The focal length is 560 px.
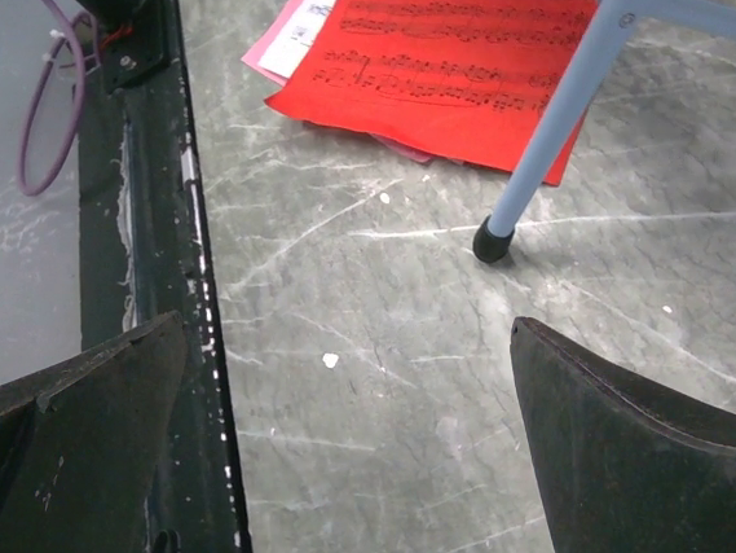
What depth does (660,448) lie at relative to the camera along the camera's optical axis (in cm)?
7.3

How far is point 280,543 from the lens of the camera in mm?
313

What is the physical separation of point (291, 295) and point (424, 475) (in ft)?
0.456

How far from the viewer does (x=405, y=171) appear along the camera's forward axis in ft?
1.174

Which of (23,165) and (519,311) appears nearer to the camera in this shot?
(519,311)

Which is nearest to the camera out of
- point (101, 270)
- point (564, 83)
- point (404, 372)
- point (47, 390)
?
point (47, 390)

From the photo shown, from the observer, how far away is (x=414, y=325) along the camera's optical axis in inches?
12.69

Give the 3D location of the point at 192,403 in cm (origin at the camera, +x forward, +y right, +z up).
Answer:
(36.6, -11.4, -8.2)

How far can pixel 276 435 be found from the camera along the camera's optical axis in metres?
0.335

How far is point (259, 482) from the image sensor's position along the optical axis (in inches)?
13.01

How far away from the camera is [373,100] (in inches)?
14.76

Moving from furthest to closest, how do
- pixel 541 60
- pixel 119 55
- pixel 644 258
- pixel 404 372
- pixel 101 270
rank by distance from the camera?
1. pixel 119 55
2. pixel 101 270
3. pixel 541 60
4. pixel 404 372
5. pixel 644 258

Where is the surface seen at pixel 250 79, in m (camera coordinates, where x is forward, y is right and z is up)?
(0.447, -0.095, 0.159)

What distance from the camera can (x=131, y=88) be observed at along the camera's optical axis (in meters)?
0.504

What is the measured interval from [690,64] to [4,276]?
0.546 meters

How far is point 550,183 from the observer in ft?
1.033

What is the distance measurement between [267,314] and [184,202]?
12.8cm

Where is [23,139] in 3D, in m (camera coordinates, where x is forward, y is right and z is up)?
(0.548, -0.342, 0.136)

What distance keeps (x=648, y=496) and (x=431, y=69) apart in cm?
33.5

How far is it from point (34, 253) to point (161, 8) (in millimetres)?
252

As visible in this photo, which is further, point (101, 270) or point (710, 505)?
point (101, 270)

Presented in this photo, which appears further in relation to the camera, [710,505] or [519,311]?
[519,311]
